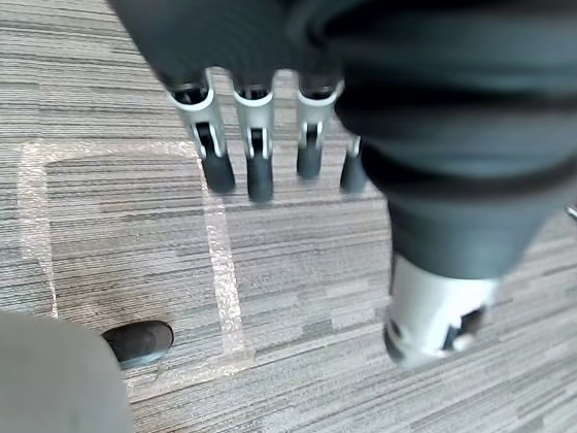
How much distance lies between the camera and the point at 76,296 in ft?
1.61

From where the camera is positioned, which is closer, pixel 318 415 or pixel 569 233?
pixel 318 415

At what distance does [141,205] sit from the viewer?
55.5 cm

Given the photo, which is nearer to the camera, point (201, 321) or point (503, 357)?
point (201, 321)

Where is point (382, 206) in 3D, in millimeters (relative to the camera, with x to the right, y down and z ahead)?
(228, -24, 752)

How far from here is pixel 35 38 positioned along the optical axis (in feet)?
1.82

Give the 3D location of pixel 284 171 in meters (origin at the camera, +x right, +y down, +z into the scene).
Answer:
(-0.007, -0.096, 0.676)

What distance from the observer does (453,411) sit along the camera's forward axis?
70.3 cm

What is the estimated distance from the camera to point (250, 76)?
85 mm

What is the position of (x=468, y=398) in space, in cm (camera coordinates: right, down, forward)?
(43.4, 43.8, 72.6)

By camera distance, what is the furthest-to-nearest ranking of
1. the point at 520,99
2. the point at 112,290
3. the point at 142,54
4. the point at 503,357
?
the point at 503,357 > the point at 112,290 > the point at 142,54 > the point at 520,99

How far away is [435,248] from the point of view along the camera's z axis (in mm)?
87

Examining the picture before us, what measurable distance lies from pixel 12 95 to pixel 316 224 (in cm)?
57.4

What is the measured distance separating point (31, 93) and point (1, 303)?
341 mm

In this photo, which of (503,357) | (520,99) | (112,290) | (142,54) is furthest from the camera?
(503,357)

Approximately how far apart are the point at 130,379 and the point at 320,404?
0.35 meters

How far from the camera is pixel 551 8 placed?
1.64 inches

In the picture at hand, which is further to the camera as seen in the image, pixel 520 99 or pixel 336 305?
pixel 336 305

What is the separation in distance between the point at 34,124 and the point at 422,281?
649 millimetres

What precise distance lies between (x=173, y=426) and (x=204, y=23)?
0.60 metres

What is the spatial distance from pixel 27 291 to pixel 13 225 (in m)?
0.10

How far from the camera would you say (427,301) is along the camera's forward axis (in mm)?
101

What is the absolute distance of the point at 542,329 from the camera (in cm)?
88.3
